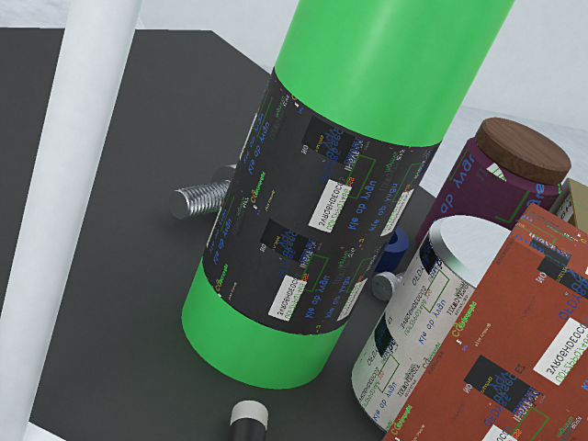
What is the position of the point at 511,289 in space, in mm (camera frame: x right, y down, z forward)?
(72, 23, 258)

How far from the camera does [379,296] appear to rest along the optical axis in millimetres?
521

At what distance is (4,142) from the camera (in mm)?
516

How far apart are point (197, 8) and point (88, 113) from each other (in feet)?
9.27

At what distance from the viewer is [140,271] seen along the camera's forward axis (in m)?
0.46

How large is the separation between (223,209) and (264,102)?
0.204 feet

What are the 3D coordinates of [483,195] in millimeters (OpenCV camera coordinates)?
(132, -18, 539)

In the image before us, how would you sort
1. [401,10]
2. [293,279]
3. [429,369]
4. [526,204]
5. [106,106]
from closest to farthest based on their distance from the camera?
1. [106,106]
2. [429,369]
3. [401,10]
4. [293,279]
5. [526,204]

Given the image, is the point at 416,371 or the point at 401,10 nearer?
the point at 401,10

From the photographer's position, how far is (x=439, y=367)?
0.28 m

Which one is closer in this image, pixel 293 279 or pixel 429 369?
pixel 429 369

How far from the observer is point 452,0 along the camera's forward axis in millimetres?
305

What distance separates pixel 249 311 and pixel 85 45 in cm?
19.8

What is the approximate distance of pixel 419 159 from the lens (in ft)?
1.16

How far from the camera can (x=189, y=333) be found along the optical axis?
1.383ft

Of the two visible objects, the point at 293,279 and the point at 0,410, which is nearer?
the point at 0,410

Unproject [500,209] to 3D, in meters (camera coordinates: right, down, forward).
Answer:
(0.143, -0.008, 0.537)

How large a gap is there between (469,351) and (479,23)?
0.441ft

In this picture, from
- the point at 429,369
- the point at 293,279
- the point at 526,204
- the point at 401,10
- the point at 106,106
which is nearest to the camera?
the point at 106,106

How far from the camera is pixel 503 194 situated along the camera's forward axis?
532mm

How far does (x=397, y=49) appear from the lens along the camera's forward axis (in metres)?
0.32

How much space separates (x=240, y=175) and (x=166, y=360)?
10.6cm

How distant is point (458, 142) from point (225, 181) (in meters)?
2.85
